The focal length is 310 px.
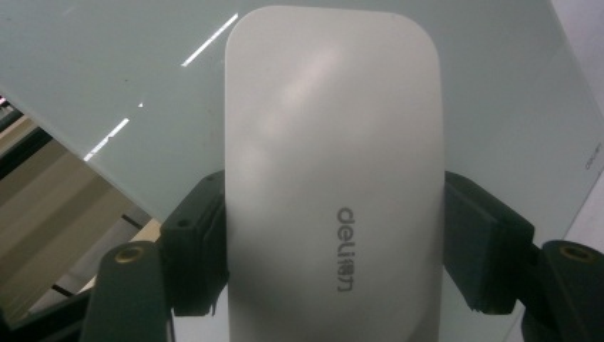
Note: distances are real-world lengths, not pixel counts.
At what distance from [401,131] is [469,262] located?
38 millimetres

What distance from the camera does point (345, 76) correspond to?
0.086 meters

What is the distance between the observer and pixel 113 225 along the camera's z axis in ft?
4.009

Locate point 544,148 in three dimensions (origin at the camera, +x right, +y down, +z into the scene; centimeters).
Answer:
(13.8, -1.3, 17.5)

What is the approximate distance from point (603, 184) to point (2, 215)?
1356 mm

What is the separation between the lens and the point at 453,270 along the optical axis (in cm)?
8.5

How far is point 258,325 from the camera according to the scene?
8.5 centimetres

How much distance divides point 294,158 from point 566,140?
18.9 centimetres

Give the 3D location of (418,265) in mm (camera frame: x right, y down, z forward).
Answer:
(33, 27, 88)

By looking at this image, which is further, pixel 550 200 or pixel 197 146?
pixel 550 200

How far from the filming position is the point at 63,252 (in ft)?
3.555

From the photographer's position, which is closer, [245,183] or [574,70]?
[245,183]

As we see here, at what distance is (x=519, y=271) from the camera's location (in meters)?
0.070

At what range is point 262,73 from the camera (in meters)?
0.086

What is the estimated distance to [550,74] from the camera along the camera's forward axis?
0.173m

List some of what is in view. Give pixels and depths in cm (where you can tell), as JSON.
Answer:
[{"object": "eraser", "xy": [335, 171], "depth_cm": 8.4}, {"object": "board", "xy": [107, 79]}]

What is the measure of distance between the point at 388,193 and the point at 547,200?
0.498 feet

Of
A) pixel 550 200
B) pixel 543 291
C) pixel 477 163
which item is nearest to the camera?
pixel 543 291
